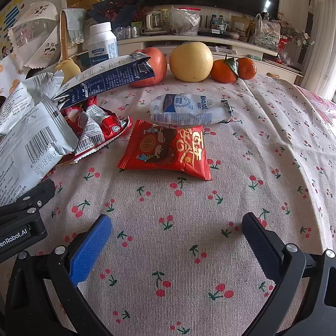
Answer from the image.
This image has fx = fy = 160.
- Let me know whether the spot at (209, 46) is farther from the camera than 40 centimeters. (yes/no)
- Yes.
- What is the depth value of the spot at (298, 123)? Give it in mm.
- Somewhere near 184 millimeters.
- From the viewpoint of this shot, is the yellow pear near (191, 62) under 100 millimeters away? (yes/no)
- No.
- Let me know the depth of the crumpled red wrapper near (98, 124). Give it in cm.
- Around 15 centimeters.
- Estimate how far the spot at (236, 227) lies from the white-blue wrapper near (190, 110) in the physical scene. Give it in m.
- My estimate is 0.12 meters.
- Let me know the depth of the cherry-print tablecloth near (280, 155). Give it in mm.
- Maybe 145 millimeters.
